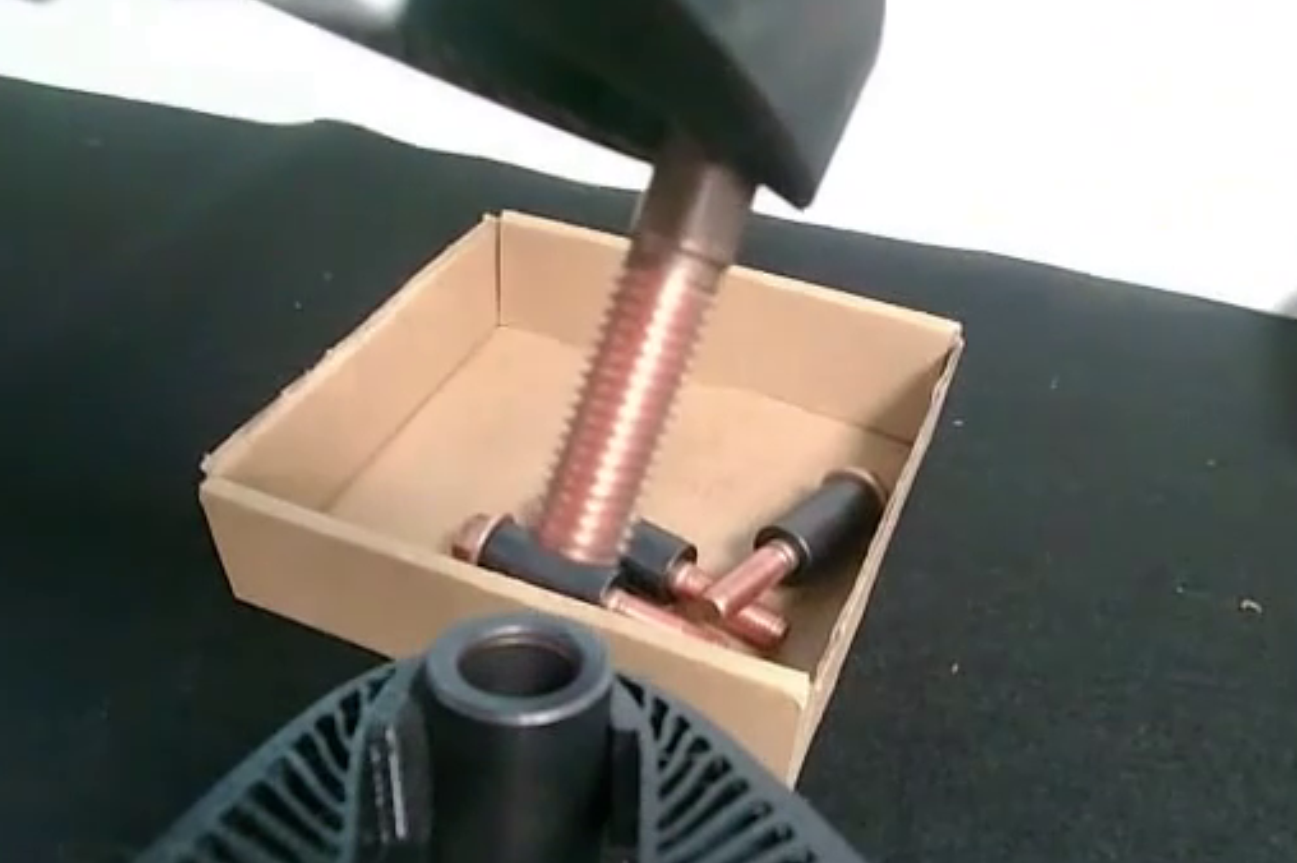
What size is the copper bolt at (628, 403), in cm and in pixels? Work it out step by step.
True size ≈ 4.4 cm
Edge pixels: (576, 560), (710, 161)
Apparent size = √((710 − 576)² + (560 − 161)²) = 421 px
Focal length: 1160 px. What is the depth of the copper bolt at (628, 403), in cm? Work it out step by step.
Distance = focal length × true size ÷ apparent size = 1160 × 4.4 ÷ 421 = 12.1 cm
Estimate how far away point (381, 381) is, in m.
0.35
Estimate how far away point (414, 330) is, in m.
0.36
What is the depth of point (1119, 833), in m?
0.27
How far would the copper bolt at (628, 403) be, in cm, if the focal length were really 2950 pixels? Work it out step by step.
Distance = focal length × true size ÷ apparent size = 2950 × 4.4 ÷ 421 = 30.8 cm
